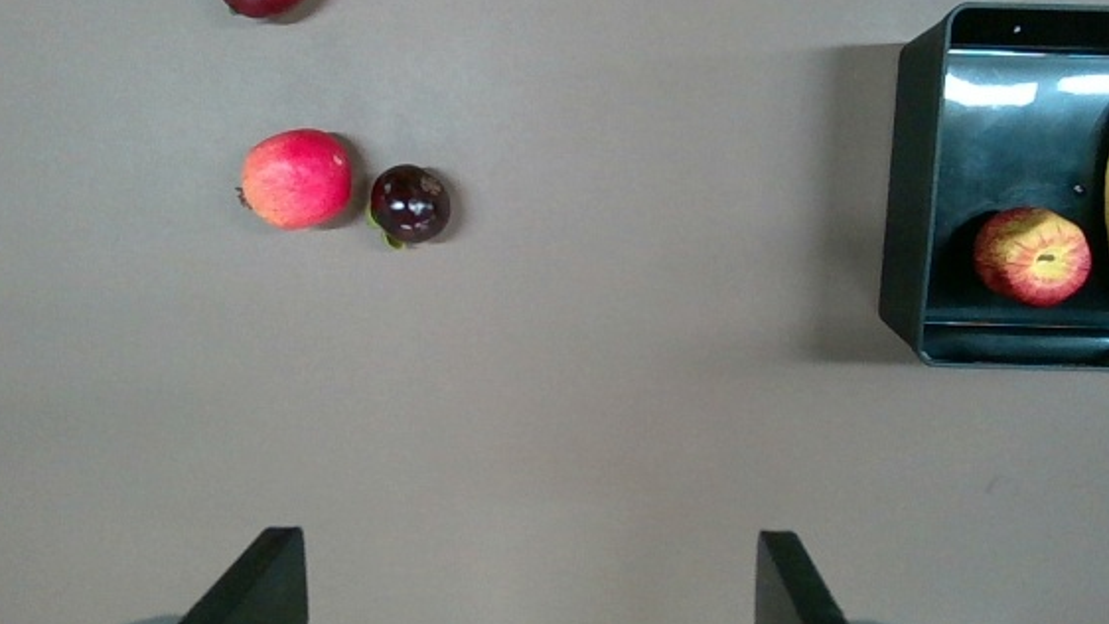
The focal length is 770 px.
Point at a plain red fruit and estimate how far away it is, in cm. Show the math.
Pixel: (298, 174)
Opposite edges: (243, 178), (352, 178)
Size in pixels = 352 − 243 = 109 px
Physical size ≈ 7.7 cm
Depth = focal length × physical size / size in pixels = 770 × 7.7 / 109 = 54.4 cm
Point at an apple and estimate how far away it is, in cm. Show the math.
Pixel: (1035, 261)
Opposite edges: (1016, 298), (1050, 209)
Size in pixels = √((1050 − 1016)² + (298 − 209)²) = 95 px
Physical size ≈ 6.9 cm
Depth = focal length × physical size / size in pixels = 770 × 6.9 / 95 = 55.9 cm
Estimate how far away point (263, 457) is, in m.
0.658
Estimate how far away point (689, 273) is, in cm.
62.1
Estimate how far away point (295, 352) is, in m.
0.642
